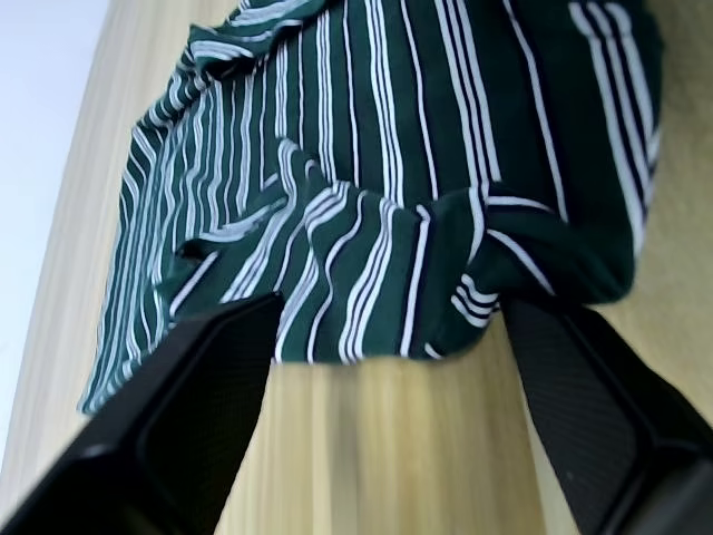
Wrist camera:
[request] the depth at the point at [111, 387], in cm? Number only.
[reply] 26.4
[request] Between the point at [457, 350] and the point at [231, 334], what's closest to the camera?
[reply] point at [231, 334]
[request] distance camera the point at [501, 204]
(in cm) Number only.
[reply] 9.6
[request] How far from the camera would you say the point at [554, 23] is, in cm? Number only.
[reply] 10.6
[request] Tell me if the point at [431, 519] is beyond 6 cm from the camera.
[reply] yes
[request] Roughly how far is the point at [501, 204] from the point at [111, 387] in the actual scene, in cm? Number only.
[reply] 30.6
[request] Estimate depth: the point at [484, 382]. (in cm) Number only.
[reply] 11.1
